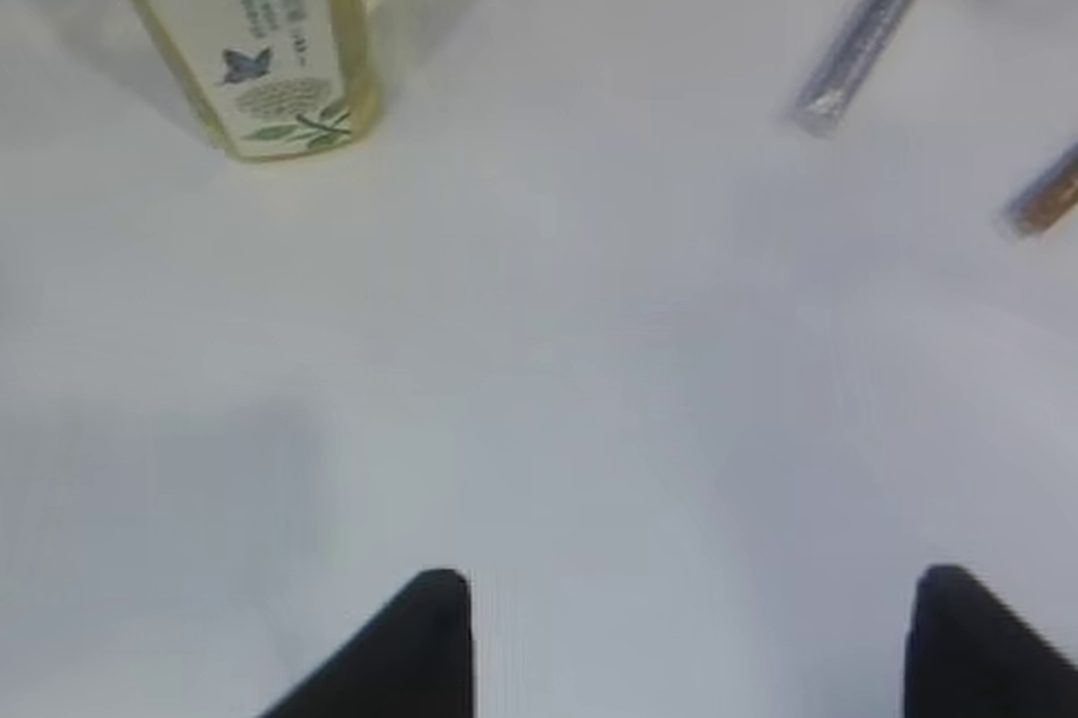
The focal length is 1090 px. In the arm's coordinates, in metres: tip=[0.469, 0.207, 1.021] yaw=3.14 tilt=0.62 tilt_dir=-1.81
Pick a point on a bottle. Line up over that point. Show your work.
Bottle: at (250, 16)
Going straight down, the gripper lands at: (556, 620)
Offset right in the picture ≈ -0.092 m
Offset up in the picture ≈ 0.158 m
Picture right, in the arm's axes = (cos(yaw), sin(yaw)) = (cos(3.14), sin(3.14)) = (-1.000, 0.002)
Picture up, in the arm's axes = (-sin(yaw), cos(yaw)) = (-0.002, -1.000)
Move = offset right * picture right + offset up * picture up = -0.092 * (-1.000, 0.002) + 0.158 * (-0.002, -1.000) = (0.092, -0.158) m
New position = tip + move = (0.469, 0.207) + (0.092, -0.158) = (0.561, 0.049) m
Distance to move = sqrt(0.092^2 + (-0.158)^2) = 0.183 m
Lined up already (within 0.02 m)? 0.183 >= 0.02, so no
